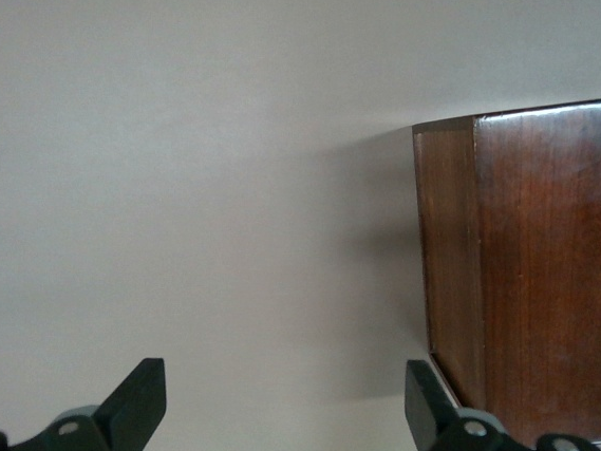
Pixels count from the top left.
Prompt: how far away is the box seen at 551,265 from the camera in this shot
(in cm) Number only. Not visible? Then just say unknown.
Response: 37.1

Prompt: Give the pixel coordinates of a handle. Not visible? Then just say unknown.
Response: unknown

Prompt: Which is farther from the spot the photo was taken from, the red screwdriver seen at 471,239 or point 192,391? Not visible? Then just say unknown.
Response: unknown

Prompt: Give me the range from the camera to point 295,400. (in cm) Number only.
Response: 63.9

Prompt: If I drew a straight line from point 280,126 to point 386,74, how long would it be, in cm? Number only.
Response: 15.7

